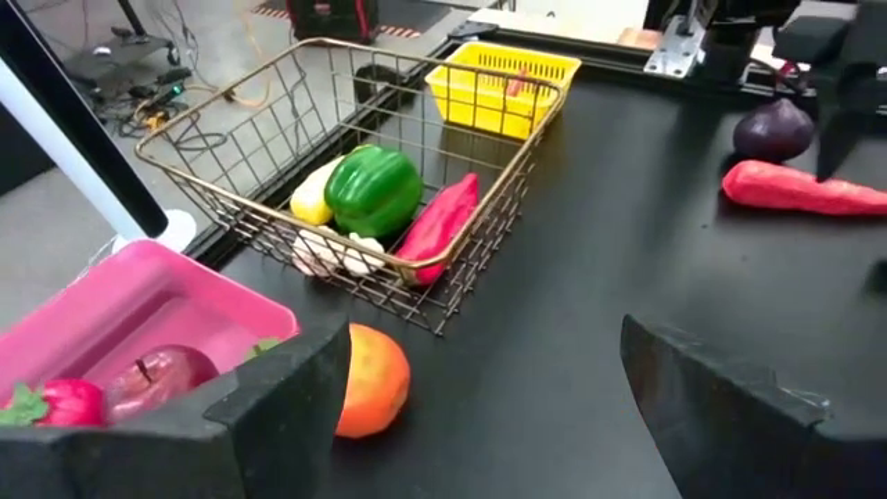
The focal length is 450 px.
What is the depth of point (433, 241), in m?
0.381
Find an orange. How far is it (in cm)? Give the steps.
Location: (377, 390)
Edge pixels: (369, 434), (382, 332)
Apparent size = √((382 − 369)² + (434 − 332)²) = 103 px
Real size ≈ 6.3 cm
Distance from the camera = focal length × real size / apparent size = 450 × 6.3 / 103 = 27.5 cm
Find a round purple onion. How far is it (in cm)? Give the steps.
Location: (774, 132)
Edge pixels: (759, 107), (785, 159)
Apparent size = √((785 − 759)² + (159 − 107)²) = 58 px
Real size ≈ 5.8 cm
Distance from the camera = focal length × real size / apparent size = 450 × 5.8 / 58 = 45.0 cm
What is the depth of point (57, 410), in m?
0.278
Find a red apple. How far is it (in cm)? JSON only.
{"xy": [173, 368], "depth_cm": 27.1}
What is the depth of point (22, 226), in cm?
185.5
